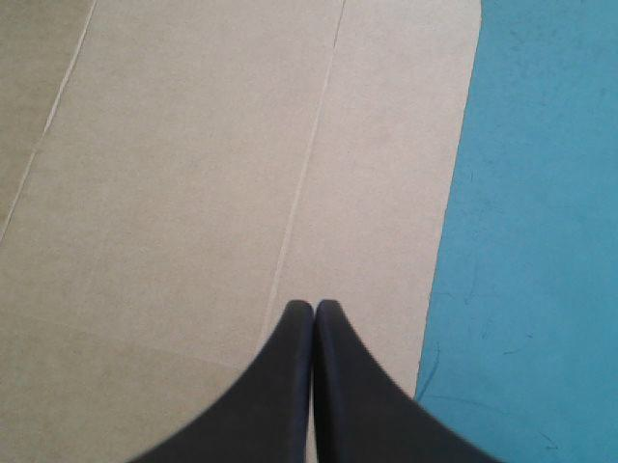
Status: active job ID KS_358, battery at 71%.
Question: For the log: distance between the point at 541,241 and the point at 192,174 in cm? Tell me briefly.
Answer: Around 23.7 centimetres.

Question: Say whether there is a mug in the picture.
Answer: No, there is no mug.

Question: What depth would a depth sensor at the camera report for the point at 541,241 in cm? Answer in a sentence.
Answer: It's about 31.3 centimetres away.

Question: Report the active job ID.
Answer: The active job ID is KS_358.

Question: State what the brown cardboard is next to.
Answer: The brown cardboard is next to a blue surface.

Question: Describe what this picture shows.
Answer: A piece of creased brown cardboard lies beside a blue surface, with dark pointed gripper fingers reaching in from the bottom edge.

